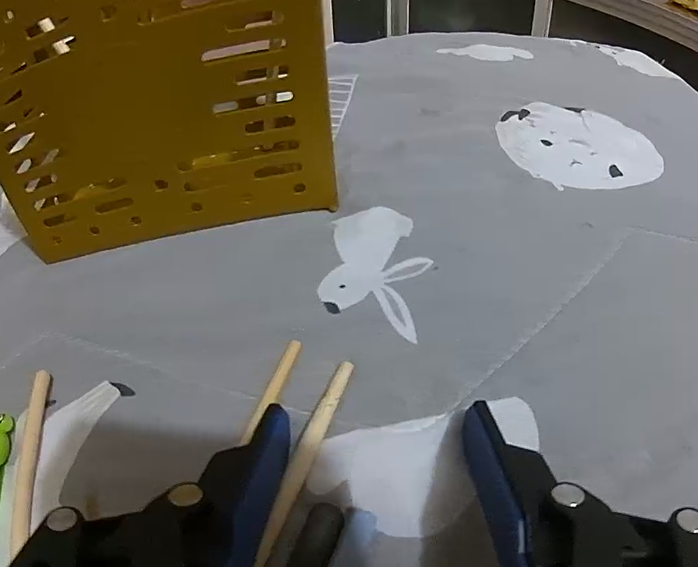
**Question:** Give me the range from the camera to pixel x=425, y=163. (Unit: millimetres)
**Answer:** approximately 205 mm

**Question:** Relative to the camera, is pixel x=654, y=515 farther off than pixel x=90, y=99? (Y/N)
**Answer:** N

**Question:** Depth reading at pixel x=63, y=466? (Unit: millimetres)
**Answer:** approximately 113 mm

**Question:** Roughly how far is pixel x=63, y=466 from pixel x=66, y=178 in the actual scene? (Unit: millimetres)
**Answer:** approximately 114 mm

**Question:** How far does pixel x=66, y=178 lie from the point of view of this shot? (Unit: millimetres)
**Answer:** approximately 154 mm

